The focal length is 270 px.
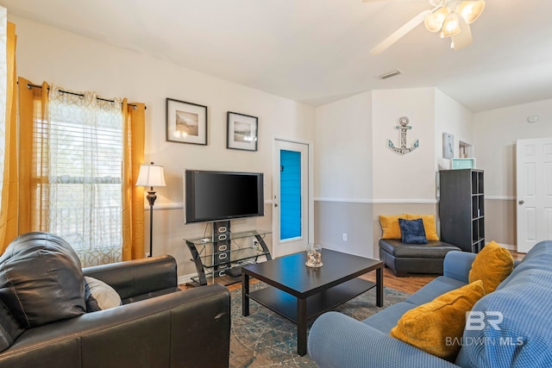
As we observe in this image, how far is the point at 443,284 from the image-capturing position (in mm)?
1954

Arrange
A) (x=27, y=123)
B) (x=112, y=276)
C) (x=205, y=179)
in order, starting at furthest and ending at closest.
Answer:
(x=205, y=179), (x=27, y=123), (x=112, y=276)

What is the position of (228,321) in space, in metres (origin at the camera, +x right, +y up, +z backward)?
(-0.24, -0.70, -1.35)

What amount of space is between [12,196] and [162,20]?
1.87 meters

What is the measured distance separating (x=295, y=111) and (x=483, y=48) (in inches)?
99.5

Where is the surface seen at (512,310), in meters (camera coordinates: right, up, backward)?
(0.66, -0.35, -0.74)

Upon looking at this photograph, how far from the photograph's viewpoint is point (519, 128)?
15.4ft

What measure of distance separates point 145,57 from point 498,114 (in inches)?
232

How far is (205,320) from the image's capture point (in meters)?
1.26

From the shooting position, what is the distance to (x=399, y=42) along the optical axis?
8.83 feet

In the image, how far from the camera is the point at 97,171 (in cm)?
256

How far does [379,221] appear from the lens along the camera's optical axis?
397 centimetres

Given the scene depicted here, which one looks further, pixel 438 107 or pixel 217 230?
pixel 438 107

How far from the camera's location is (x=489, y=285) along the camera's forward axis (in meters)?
1.49

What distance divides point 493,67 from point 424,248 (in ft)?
7.74

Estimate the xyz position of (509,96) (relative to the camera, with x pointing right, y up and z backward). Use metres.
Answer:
(3.77, 1.41, -4.31)

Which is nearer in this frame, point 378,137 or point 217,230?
point 217,230

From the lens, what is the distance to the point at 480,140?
5.12 metres

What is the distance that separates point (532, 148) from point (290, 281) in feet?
16.4

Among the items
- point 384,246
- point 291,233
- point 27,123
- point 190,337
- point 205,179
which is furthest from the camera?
point 291,233

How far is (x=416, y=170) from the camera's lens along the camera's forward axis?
399 cm

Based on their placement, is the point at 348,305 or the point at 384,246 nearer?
the point at 348,305

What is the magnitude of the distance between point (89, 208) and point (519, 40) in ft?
14.7
